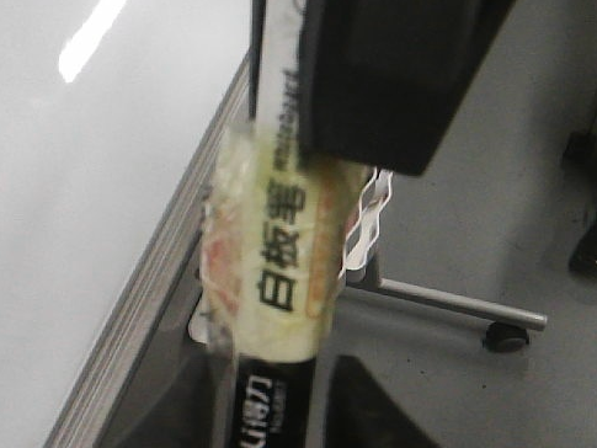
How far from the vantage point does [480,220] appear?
4.178 feet

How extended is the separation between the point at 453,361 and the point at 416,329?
0.088m

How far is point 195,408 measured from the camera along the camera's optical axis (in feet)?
0.294

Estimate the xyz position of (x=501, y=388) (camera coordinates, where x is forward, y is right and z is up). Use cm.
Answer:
(109.8, 35.8, -29.1)

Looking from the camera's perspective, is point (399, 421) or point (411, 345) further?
point (411, 345)

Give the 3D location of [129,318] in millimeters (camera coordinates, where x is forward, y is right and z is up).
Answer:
(254, -71, -40)

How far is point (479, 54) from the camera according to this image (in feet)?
0.344

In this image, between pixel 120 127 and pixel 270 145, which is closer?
pixel 270 145

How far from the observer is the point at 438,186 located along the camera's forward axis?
133.1 cm

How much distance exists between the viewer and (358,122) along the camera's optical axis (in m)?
0.103

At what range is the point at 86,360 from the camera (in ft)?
0.791

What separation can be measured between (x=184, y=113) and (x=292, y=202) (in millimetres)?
195

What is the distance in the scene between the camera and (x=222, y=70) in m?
0.309

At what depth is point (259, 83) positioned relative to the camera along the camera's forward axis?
0.363 feet

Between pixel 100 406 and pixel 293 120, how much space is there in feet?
0.582

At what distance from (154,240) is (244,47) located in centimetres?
11.9

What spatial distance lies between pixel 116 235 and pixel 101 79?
6.9 centimetres

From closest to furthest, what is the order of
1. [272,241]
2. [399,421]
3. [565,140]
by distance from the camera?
1. [399,421]
2. [272,241]
3. [565,140]

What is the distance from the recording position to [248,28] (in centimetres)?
32.5

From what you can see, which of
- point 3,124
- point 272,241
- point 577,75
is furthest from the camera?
point 577,75

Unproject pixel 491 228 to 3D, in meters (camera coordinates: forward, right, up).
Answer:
(1.262, 0.393, -0.009)

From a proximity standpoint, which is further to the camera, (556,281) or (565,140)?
(565,140)

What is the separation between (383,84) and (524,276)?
1.186m
